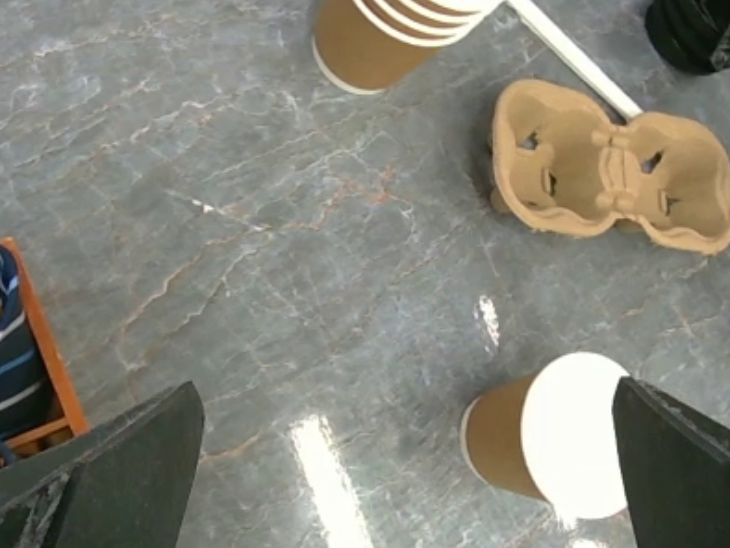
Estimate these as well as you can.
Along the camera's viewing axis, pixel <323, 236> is 17.7in out.
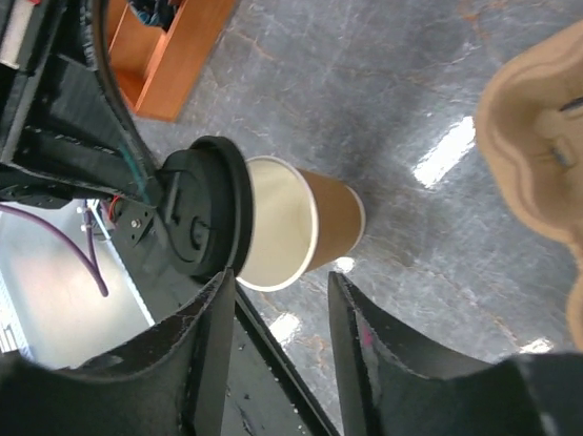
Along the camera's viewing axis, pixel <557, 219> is 8.6in out.
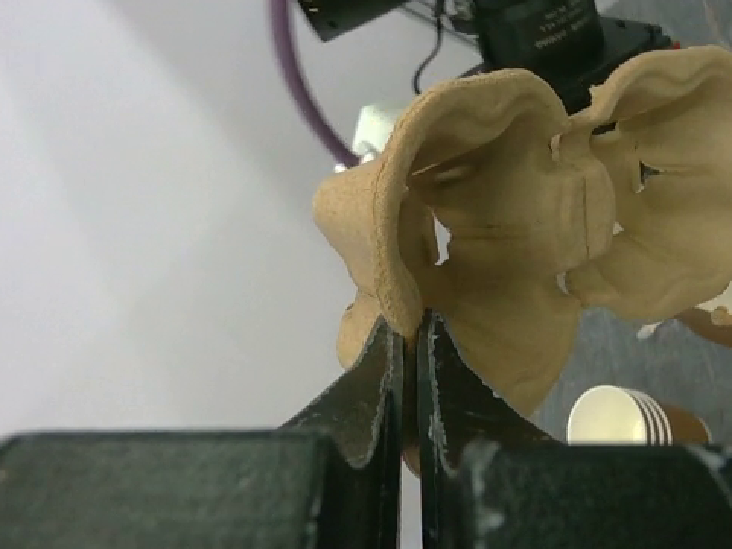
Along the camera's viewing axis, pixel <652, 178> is 8.7in out.
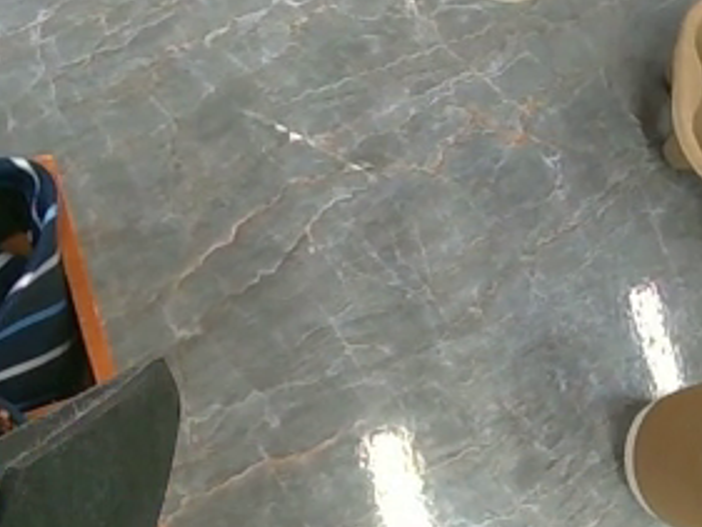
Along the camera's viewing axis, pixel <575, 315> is 18.2in out.
